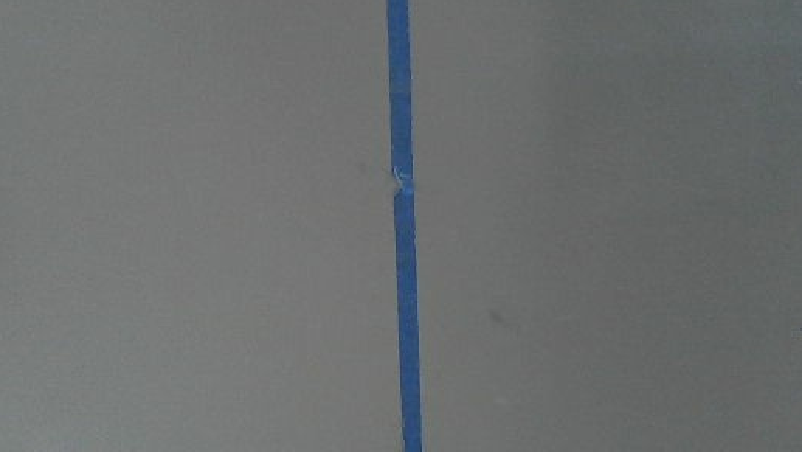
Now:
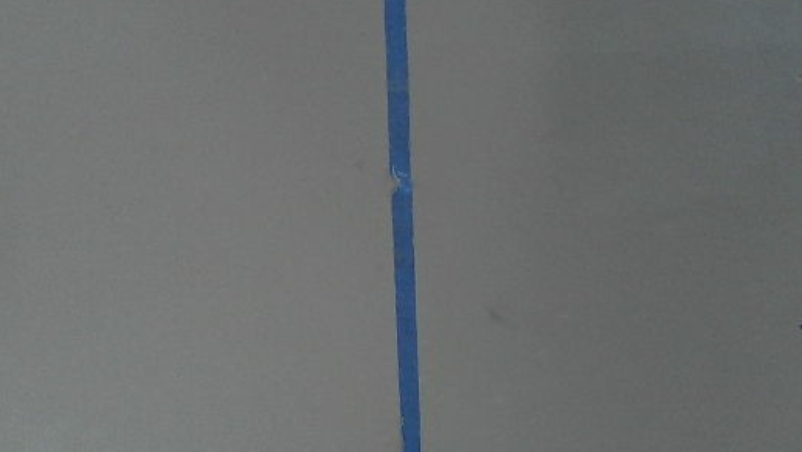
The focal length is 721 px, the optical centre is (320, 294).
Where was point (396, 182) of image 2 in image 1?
[398, 183]
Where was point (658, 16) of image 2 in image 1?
[661, 18]
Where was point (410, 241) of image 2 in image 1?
[412, 242]
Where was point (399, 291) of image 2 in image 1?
[401, 292]
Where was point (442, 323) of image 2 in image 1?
[444, 325]
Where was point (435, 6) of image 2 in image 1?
[437, 8]
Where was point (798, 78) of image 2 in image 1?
[800, 80]
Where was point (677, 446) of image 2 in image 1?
[678, 448]
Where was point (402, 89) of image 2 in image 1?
[404, 90]
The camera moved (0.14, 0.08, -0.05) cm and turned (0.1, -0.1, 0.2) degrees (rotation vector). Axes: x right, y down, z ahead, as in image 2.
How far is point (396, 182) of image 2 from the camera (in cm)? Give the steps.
Match in image 1: (398, 183)
Lens distortion: small
Corrected for the turn = (398, 183) rotated by (-0.1, 0.1, -0.2) degrees = (399, 184)
Disparity in x = 399 - 396 = 3 px, too small to triangulate
Depth ≈ 34.6 cm
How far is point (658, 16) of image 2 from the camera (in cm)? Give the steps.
Match in image 1: (661, 18)
Lens distortion: small
Corrected for the turn = (661, 18) rotated by (-0.1, 0.1, -0.2) degrees = (661, 18)
Disparity in x = 661 - 658 = 3 px, too small to triangulate
Depth ≈ 33.6 cm
